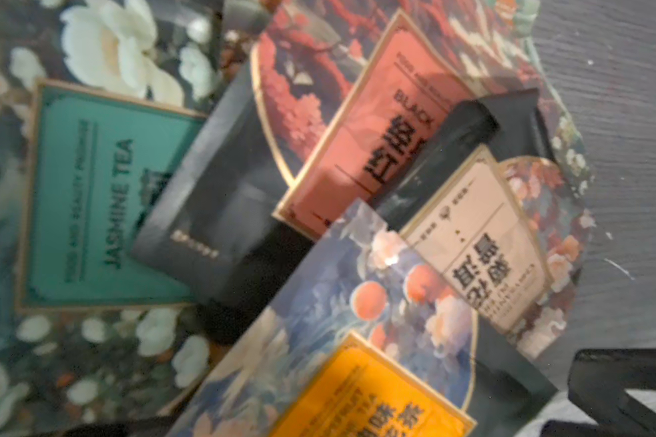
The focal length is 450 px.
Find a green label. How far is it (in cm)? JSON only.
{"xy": [109, 149], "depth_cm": 8.0}
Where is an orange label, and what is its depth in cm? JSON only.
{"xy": [408, 90], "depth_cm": 9.9}
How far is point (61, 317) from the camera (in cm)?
8.1
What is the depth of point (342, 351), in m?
0.09
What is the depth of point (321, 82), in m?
0.09
